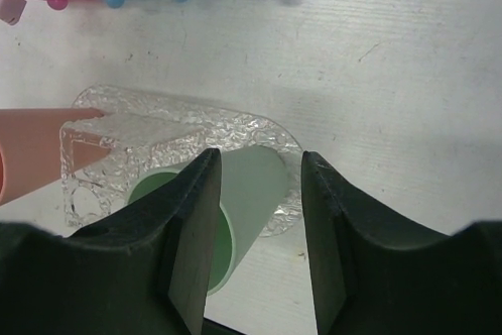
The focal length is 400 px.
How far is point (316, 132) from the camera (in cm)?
34.3
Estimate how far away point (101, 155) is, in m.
0.338
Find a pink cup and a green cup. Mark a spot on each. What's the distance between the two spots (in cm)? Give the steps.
Pink cup: at (3, 151), depth ≈ 31.2 cm
Green cup: at (254, 172), depth ≈ 29.8 cm
Offset in the image plane ≈ 20.0 cm
Depth offset = 31.2 - 29.8 = 1.4 cm
Distance = √(offset in the image plane² + depth offset²) = √(20.0² + 1.4²) = 20.0 cm
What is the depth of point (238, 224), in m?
0.240
